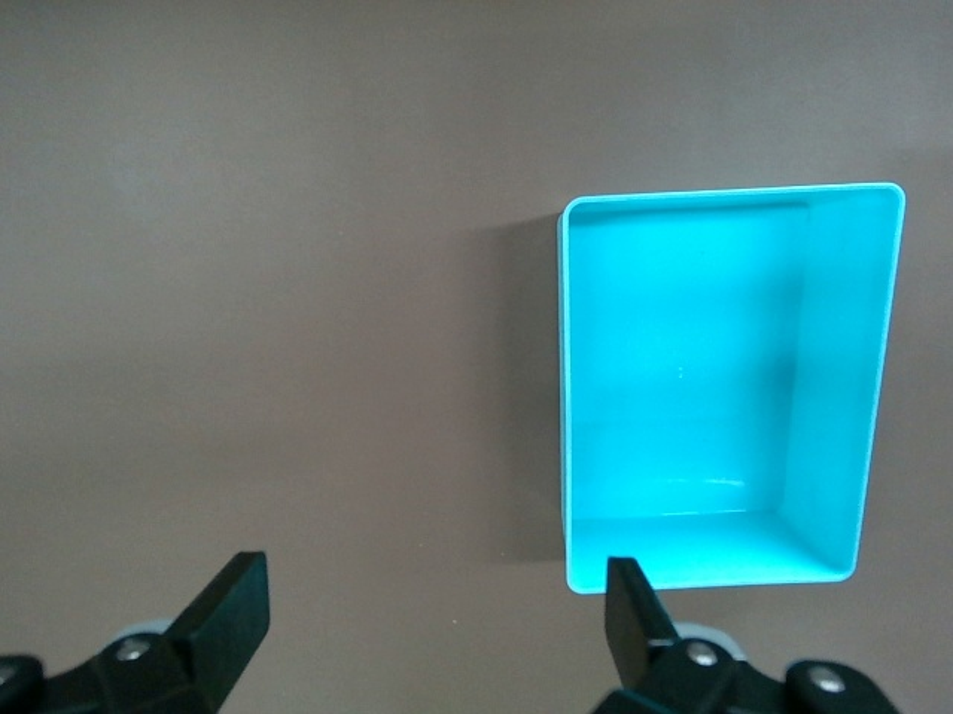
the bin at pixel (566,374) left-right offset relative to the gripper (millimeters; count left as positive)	-79
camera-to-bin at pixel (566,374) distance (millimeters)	436
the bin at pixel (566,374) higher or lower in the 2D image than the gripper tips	higher
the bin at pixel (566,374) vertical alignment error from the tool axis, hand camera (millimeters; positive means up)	17
